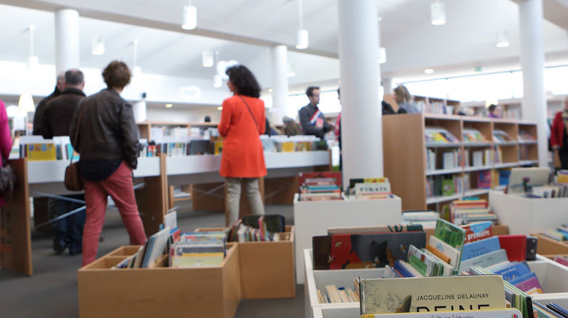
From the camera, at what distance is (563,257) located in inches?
87.0

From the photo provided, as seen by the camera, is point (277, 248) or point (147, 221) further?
point (147, 221)

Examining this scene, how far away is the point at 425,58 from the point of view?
12576 mm

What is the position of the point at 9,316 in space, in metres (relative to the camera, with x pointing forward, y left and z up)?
(2.83, 1.60, -0.92)

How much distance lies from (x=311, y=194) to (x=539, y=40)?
6175 mm

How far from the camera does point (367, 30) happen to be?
13.6 feet

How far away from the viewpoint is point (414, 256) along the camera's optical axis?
1.51 meters

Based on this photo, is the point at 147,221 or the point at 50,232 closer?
the point at 147,221

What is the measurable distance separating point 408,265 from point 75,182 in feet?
8.37

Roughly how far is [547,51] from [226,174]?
32.4 ft

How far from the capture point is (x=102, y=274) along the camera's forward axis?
241 centimetres

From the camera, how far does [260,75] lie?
52.6 feet

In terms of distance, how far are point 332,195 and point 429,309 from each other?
233 cm

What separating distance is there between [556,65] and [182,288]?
43.5ft

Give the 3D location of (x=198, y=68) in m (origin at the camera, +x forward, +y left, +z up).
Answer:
(15.51, 2.78, 2.95)

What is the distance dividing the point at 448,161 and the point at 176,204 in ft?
16.2

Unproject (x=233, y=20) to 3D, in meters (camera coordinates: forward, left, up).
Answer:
(9.30, 0.99, 2.71)

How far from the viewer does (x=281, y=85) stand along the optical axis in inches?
432

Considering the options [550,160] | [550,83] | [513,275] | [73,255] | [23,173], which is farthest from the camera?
[550,83]

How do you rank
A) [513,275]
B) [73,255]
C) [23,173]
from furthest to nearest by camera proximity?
1. [73,255]
2. [23,173]
3. [513,275]

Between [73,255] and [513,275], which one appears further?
[73,255]

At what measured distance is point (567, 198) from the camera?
9.76 ft

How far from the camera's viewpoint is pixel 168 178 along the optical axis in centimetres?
493
